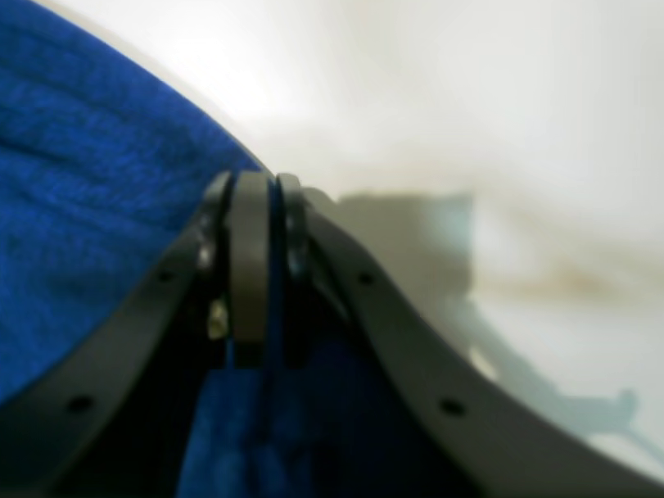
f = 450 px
What's the depth of the point at (161, 45) in this frame (centimeters)?
=> 12
Estimate the camera's range to the point at (555, 328). Measure in centimeters.
=> 15
camera to the point at (593, 5) distance pls
Measure in centimeters.
=> 13
Looking at this photo, what's the depth of the point at (385, 355) (centimeters)?
=> 7
What depth would a depth sensor at the camera report for the point at (175, 75) (centimeters)?
=> 12
How far away from the viewer does the point at (171, 219) sit (centimeters)?
=> 12
Now find how far the point at (161, 45) is from the point at (175, 75). Measure in centimeters.
=> 1
